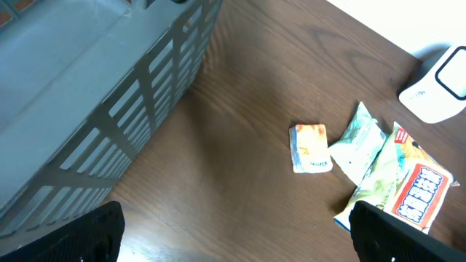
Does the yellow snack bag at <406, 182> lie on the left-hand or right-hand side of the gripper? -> The yellow snack bag at <406, 182>? right.
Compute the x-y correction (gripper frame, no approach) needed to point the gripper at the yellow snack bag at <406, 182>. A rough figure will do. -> It's 26 cm to the right and 15 cm down.
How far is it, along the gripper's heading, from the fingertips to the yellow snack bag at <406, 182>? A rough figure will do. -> 21 cm from the fingertips.
